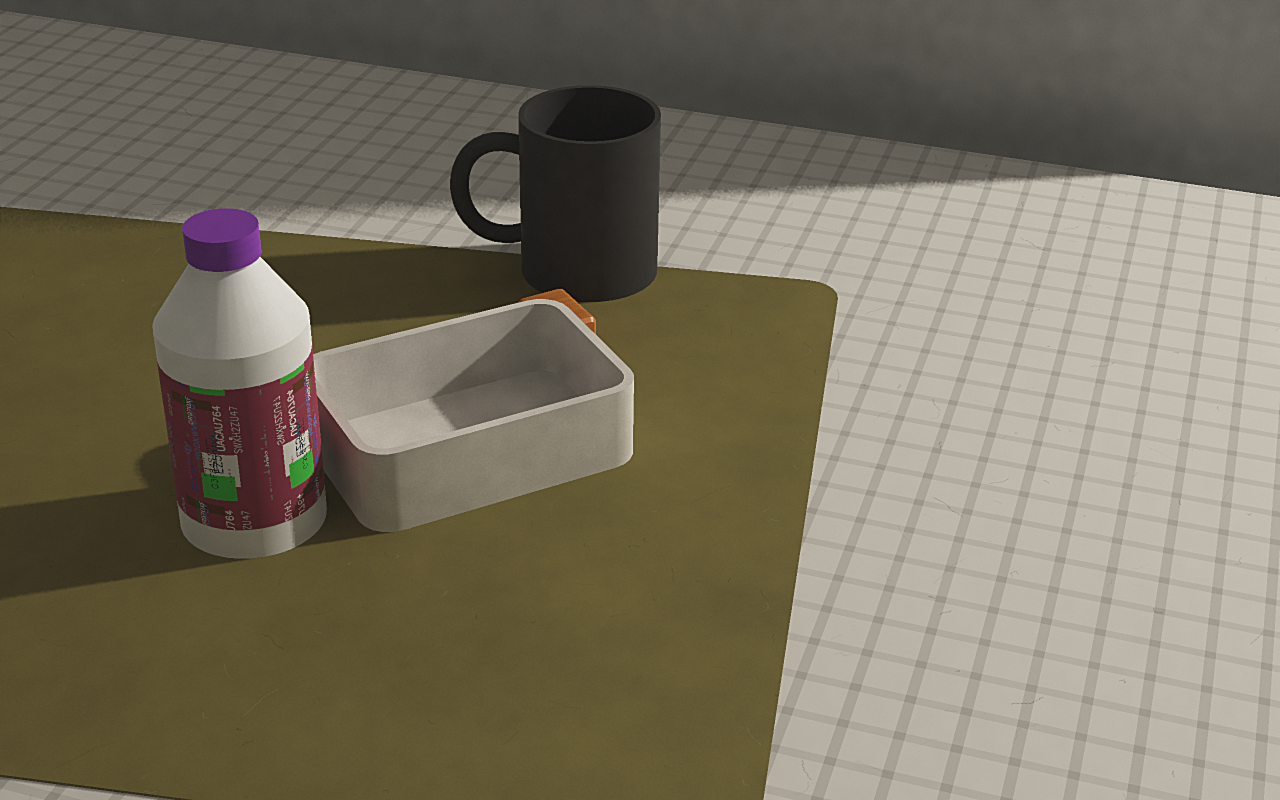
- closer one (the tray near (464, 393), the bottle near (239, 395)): bottle
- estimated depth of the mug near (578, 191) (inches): 37.9
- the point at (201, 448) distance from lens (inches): 30.7
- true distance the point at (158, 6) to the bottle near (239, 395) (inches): 27.7
